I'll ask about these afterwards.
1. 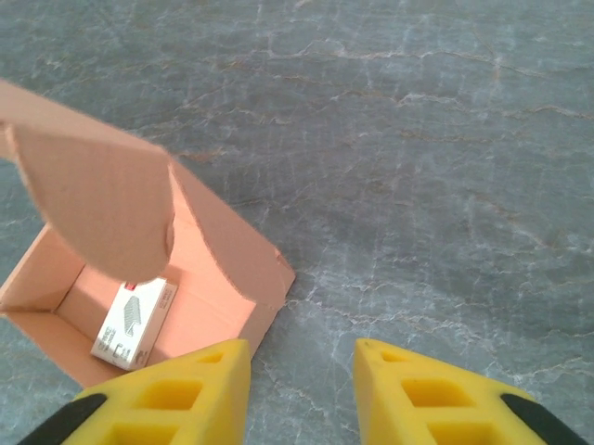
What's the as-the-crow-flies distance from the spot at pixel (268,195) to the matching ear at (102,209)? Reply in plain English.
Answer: The spot at pixel (268,195) and the matching ear at (102,209) sit about 16.8 cm from each other.
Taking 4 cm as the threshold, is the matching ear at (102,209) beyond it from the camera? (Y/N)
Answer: Y.
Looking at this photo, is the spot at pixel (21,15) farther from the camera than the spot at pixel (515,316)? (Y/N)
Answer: Y.
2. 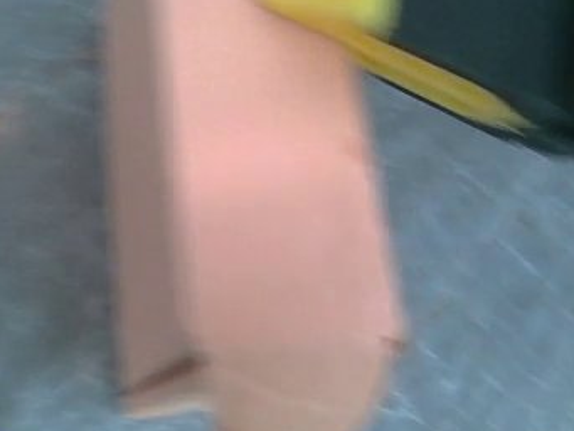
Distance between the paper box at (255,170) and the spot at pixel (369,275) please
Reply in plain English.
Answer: As the crow flies, the paper box at (255,170) to the spot at pixel (369,275) is 3.1 cm.
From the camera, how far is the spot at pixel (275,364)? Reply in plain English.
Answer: The spot at pixel (275,364) is at a depth of 12.7 cm.
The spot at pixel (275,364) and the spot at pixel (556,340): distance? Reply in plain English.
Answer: The 3D distance between the spot at pixel (275,364) and the spot at pixel (556,340) comes to 22.1 cm.
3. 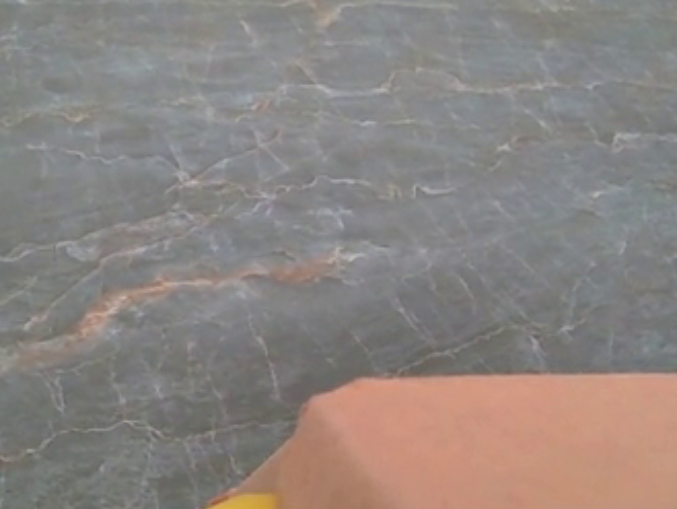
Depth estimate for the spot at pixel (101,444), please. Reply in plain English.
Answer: The range from the camera to the spot at pixel (101,444) is 19.8 cm.
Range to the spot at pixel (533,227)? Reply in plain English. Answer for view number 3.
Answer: From the lens, the spot at pixel (533,227) is about 28.4 cm away.
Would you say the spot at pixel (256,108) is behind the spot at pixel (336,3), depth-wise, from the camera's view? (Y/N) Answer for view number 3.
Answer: N.
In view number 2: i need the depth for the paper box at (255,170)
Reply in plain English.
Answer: The distance from the camera to the paper box at (255,170) is 13.6 cm.
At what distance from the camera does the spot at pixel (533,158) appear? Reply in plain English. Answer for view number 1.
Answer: The range from the camera to the spot at pixel (533,158) is 21.7 cm.
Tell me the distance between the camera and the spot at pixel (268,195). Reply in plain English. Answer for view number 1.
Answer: As far as I can tell, the spot at pixel (268,195) is 24.9 cm from the camera.
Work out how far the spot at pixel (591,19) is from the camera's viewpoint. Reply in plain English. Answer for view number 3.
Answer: Relative to the camera, the spot at pixel (591,19) sits at a depth of 40.8 cm.
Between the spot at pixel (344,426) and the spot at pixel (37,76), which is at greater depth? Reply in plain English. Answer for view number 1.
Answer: Comparing the spot at pixel (37,76) and the spot at pixel (344,426), the more distant object is the spot at pixel (37,76).
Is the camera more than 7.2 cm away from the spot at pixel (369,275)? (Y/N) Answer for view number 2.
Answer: Y.
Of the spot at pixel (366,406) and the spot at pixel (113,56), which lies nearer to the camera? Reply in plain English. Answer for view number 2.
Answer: When the spot at pixel (366,406) and the spot at pixel (113,56) are compared by distance to the camera, the closer is the spot at pixel (366,406).
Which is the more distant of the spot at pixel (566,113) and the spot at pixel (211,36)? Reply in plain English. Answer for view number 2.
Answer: Comparing the spot at pixel (211,36) and the spot at pixel (566,113), the more distant object is the spot at pixel (211,36).
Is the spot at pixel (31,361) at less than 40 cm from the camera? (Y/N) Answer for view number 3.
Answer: Y.
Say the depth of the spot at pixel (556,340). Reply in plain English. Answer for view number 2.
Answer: From the lens, the spot at pixel (556,340) is about 30.7 cm away.
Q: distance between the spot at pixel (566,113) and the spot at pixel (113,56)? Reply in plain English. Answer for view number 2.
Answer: The actual distance between the spot at pixel (566,113) and the spot at pixel (113,56) is close to 16.8 cm.
